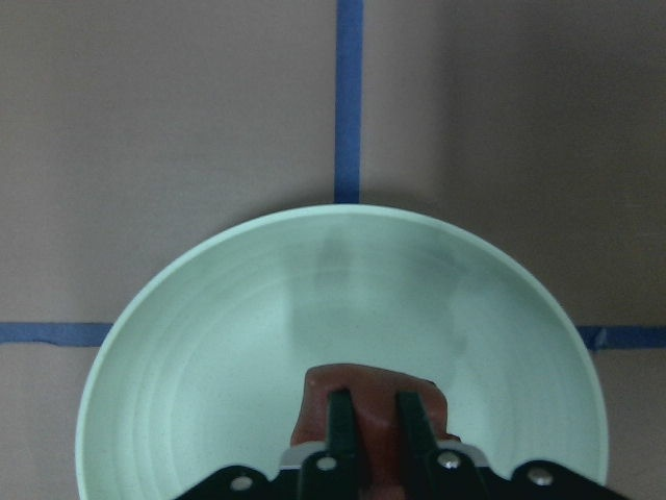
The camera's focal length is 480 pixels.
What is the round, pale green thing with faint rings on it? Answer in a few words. A plate or shallow bowl
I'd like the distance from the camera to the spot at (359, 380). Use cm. 16.3 centimeters.
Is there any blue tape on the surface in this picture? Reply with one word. Yes
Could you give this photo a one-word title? Grasping
